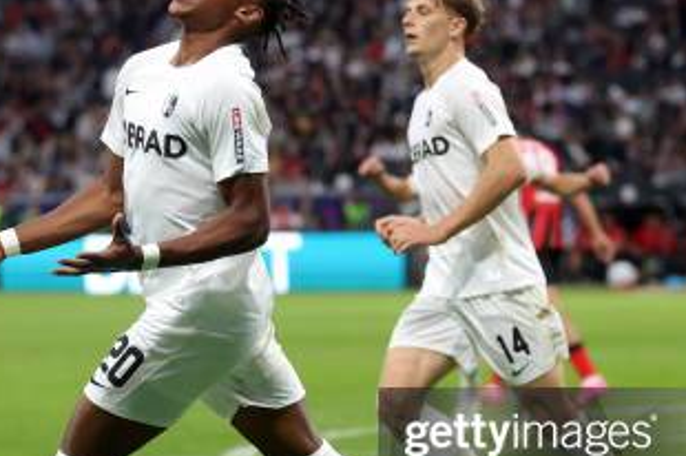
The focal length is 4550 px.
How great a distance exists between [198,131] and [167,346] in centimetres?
66

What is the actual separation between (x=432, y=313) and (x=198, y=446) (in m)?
11.1

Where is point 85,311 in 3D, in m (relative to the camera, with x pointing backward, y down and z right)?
(-67.05, 1.22, -3.80)

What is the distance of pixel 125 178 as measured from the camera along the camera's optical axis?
1425cm

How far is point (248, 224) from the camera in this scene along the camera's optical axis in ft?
44.6

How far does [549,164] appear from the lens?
26.7 meters

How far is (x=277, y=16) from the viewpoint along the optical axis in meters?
14.7

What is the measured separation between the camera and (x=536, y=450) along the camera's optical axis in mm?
19834

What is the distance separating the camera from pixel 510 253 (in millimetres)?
19127

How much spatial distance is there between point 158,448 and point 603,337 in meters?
21.5

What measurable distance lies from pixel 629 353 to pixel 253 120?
3250 cm

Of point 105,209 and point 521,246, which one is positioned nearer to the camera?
point 105,209

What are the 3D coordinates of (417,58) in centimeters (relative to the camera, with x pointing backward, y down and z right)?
(-1896, -70, 31)

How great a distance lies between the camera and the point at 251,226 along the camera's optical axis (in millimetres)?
13593

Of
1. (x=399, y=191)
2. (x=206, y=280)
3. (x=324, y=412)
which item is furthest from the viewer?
(x=324, y=412)

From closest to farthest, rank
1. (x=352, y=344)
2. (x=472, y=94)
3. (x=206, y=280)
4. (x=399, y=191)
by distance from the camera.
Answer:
(x=206, y=280), (x=472, y=94), (x=399, y=191), (x=352, y=344)

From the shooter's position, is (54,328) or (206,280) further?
(54,328)

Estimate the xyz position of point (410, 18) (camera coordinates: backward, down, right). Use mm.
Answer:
(-18822, -864, 279)

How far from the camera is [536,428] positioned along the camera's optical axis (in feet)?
62.3

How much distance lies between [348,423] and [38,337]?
22.8 metres

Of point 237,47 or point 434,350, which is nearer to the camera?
point 237,47

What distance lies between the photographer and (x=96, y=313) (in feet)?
215

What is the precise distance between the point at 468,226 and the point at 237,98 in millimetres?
3939
